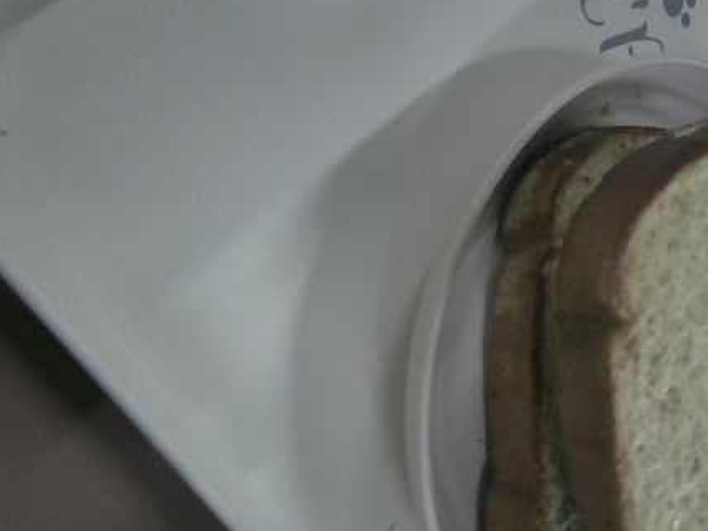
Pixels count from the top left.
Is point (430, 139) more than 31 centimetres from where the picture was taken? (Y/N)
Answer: N
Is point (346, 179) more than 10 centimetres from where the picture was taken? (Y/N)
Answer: Y
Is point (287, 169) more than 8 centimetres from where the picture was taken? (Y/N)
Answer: Y
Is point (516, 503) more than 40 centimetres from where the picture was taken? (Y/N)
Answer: N
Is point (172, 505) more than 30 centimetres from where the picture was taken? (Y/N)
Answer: N
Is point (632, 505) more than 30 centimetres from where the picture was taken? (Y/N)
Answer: N
